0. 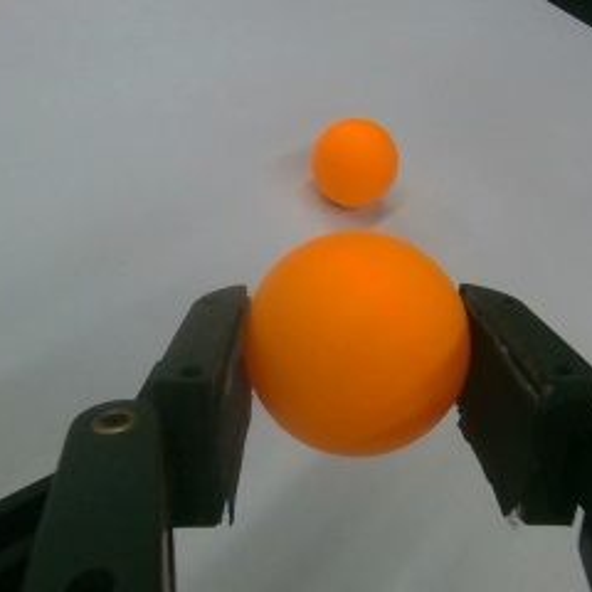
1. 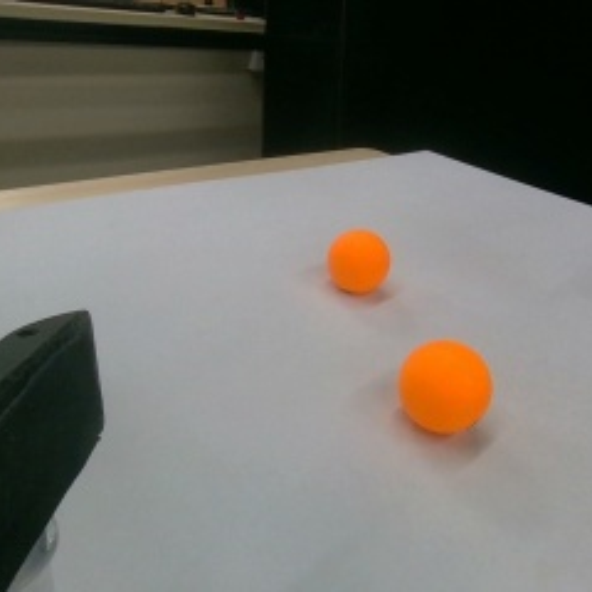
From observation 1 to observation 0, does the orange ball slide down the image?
no
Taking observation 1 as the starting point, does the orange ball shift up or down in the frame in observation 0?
up
